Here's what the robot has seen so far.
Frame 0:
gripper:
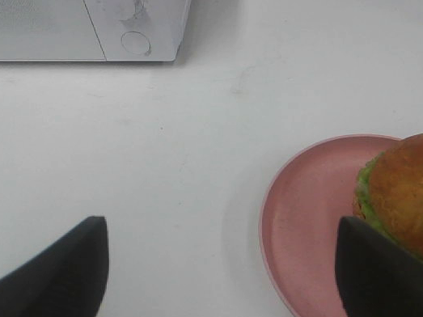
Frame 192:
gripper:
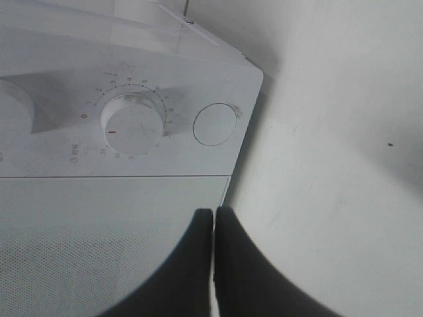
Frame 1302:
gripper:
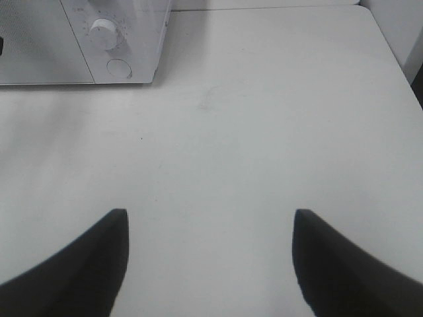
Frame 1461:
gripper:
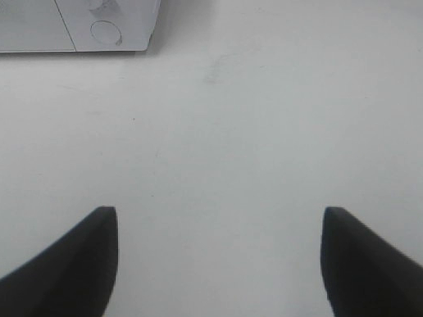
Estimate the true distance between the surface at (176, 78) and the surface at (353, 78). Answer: Straight line: 8.4 inches.
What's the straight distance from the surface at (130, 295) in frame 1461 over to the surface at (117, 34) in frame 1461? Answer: My estimate is 11.9 inches.
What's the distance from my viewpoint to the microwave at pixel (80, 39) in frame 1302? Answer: The depth is 18.3 inches.
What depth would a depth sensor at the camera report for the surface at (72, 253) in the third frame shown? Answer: 3.3 inches from the camera.
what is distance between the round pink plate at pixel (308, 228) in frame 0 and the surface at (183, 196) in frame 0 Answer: Close to 5.0 inches.
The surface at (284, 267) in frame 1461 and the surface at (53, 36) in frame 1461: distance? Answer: About 15.1 inches, straight-line.
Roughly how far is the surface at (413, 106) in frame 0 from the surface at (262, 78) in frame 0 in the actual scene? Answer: I get 7.0 inches.
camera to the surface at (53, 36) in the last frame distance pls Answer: It's 19.8 inches away.
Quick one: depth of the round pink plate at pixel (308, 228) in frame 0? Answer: Estimated at 14.7 inches.
